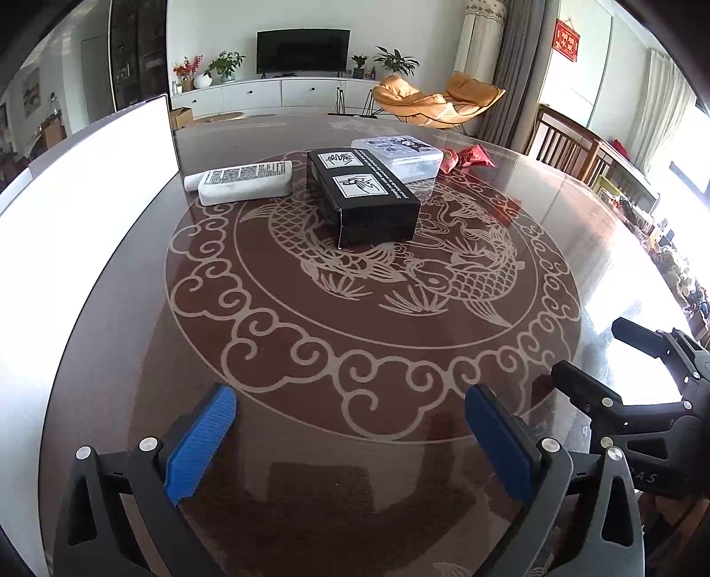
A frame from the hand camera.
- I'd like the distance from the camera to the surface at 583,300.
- 7.3 in
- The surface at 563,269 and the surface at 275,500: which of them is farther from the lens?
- The surface at 563,269
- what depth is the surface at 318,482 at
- 3.8 in
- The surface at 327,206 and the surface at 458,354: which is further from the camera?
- The surface at 327,206
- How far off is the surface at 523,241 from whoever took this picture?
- 8.8 in
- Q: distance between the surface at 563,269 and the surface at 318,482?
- 10.9 in
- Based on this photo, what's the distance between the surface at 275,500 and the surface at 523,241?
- 11.2 in
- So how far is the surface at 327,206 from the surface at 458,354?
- 5.1 in
